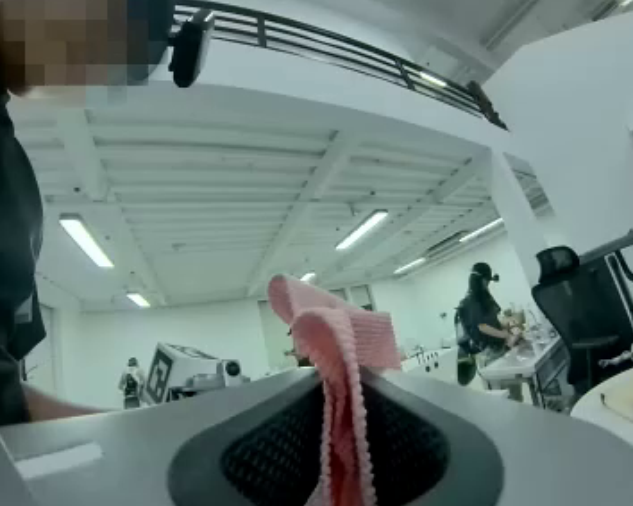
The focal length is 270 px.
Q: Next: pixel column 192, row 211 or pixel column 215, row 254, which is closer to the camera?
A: Pixel column 192, row 211
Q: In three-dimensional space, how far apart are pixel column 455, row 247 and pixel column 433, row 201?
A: 9.6 feet
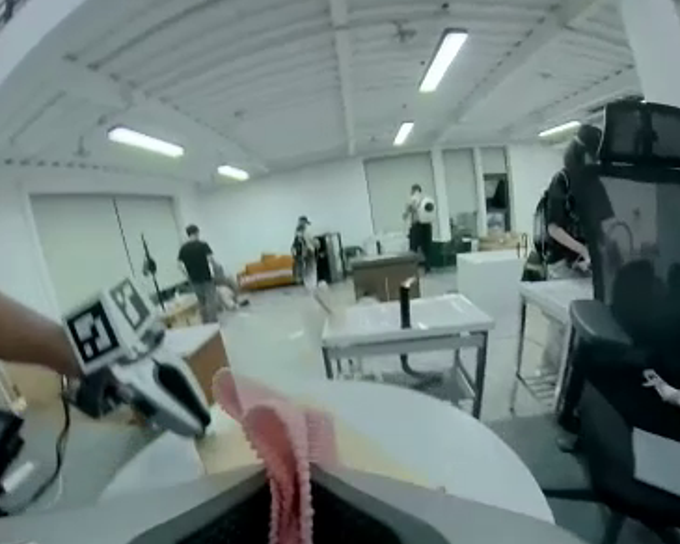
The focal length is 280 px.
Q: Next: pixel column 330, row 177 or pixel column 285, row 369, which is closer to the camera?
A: Pixel column 285, row 369
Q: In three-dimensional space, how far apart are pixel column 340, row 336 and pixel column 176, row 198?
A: 18.7 feet
